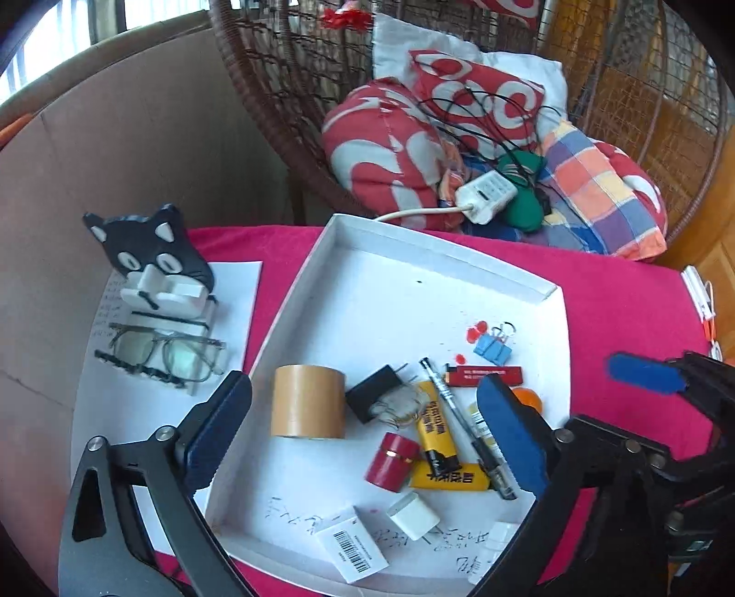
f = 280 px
If I'm looking through this camera, how far away is pixel (422, 85) in inches? -> 18.9
If I'm looking through this camera, how far away is pixel (242, 368) in inches? -> 8.7
If I'm looking through this camera, how far away is pixel (296, 357) in inches? -> 9.1
If I'm looking through this camera, how far away is pixel (498, 113) in inches? -> 20.3
If I'm looking through this camera, how far away is pixel (155, 182) in inches? -> 11.7
If I'm looking through this camera, how far away is pixel (125, 290) in inches? -> 7.6
